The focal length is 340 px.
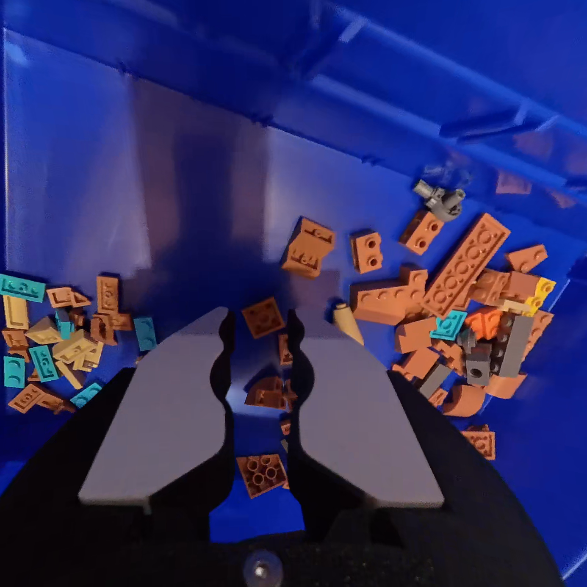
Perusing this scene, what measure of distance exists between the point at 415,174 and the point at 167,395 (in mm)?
126

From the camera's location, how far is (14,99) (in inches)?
4.52

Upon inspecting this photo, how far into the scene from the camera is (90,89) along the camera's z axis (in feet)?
0.395

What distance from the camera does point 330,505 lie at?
0.066 m

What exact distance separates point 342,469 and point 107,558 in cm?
4.4

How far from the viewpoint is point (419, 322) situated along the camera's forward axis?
0.557 ft

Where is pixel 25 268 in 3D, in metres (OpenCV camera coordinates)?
(-0.108, -0.009, 0.130)

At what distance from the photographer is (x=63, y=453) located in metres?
0.062

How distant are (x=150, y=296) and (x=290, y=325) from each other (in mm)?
65

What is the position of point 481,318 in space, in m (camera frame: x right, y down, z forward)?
(0.095, 0.015, 0.185)

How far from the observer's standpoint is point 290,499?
19.2 cm

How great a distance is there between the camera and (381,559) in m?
0.048

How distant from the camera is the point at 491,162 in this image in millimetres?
112

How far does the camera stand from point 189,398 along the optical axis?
8.0cm

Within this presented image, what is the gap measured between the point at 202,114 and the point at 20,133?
0.063 meters

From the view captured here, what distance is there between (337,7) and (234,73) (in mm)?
44

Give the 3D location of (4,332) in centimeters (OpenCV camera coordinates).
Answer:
(-12.1, 1.7, 13.1)
